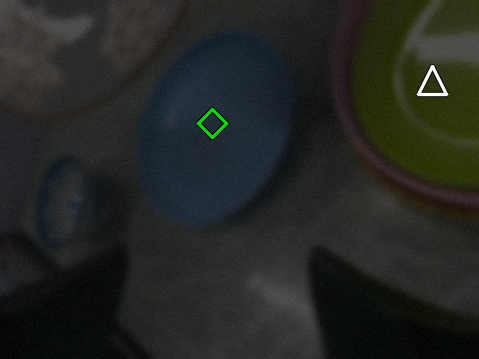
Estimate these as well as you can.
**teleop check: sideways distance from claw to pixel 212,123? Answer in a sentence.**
My estimate is 1.3 centimeters to the left.

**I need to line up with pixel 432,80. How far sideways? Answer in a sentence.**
My estimate is 13.1 centimeters to the right.

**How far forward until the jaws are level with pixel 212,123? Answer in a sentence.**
I'd say 22.9 centimeters.

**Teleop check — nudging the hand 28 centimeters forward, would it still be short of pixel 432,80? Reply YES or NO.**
NO.

